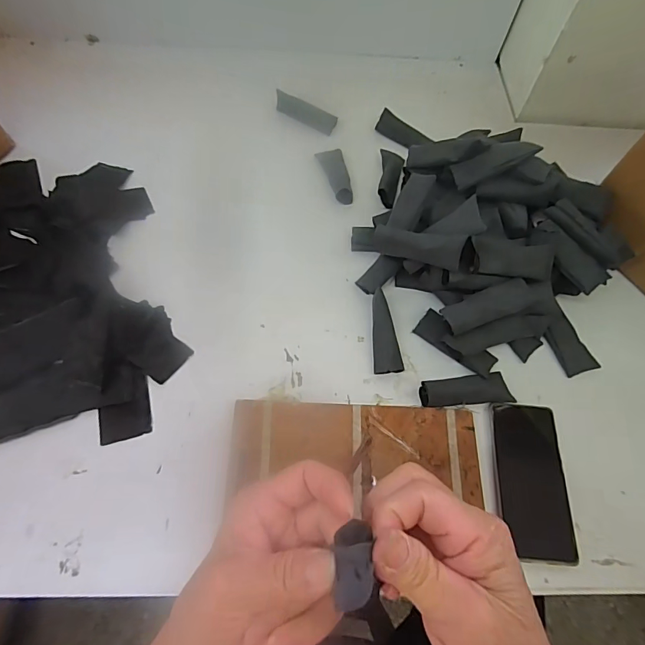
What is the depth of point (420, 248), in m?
0.475
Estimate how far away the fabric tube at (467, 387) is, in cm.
47.5
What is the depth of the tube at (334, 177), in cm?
63.1
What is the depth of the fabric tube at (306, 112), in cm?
67.7
